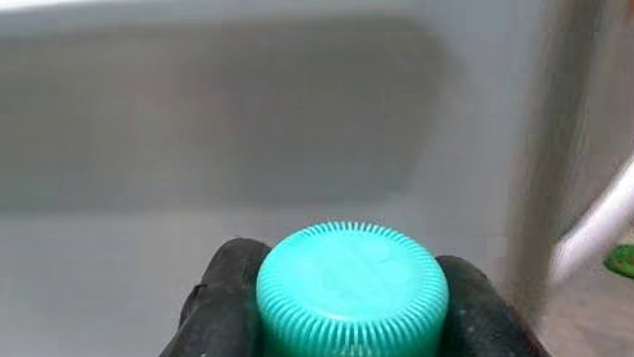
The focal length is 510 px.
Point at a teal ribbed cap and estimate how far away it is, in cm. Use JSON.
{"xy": [352, 296], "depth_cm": 7.6}
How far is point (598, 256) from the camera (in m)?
0.295
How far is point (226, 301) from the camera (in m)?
0.075
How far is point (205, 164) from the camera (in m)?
0.215
